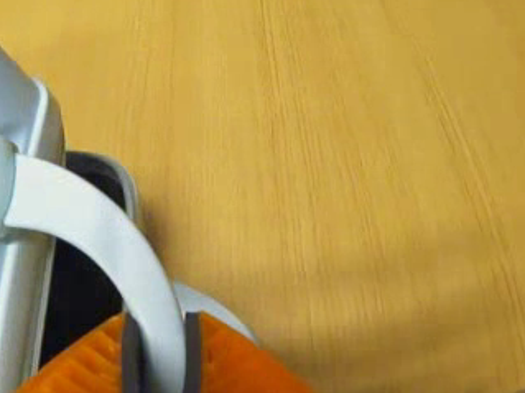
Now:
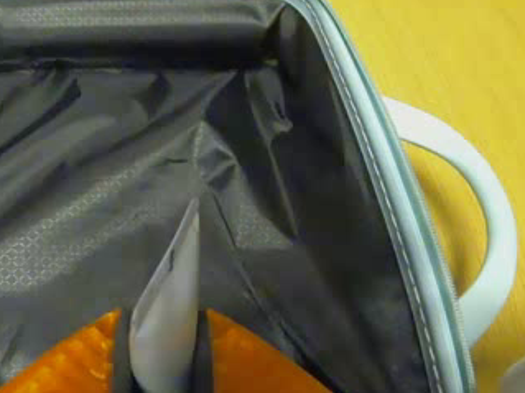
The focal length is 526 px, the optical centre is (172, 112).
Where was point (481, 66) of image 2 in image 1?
[385, 197]
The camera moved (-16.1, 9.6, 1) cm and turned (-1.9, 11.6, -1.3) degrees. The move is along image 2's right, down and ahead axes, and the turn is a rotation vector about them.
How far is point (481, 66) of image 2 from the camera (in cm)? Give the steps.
Match in image 1: (385, 197)
Lens distortion: too large to triangulate
Estimated depth ≈ 35.0 cm
